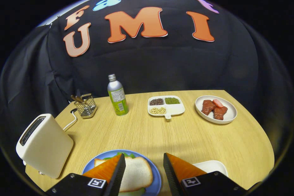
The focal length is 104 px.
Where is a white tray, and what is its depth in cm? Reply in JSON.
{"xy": [212, 165], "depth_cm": 19.6}
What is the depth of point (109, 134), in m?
0.358
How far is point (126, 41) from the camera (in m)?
0.470
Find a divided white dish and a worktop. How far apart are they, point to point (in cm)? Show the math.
Divided white dish: at (166, 106), depth ≈ 44.4 cm
Worktop: at (142, 133), depth ≈ 34.8 cm
Difference in the image plane ≈ 15.4 cm
Depth difference = 44.4 − 34.8 = 9.6 cm
Distance = √(difference in the image plane² + depth difference²) = √(15.4² + 9.6²) = 18.1 cm
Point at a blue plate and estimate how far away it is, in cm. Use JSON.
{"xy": [153, 188], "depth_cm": 17.0}
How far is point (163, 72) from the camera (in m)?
0.586
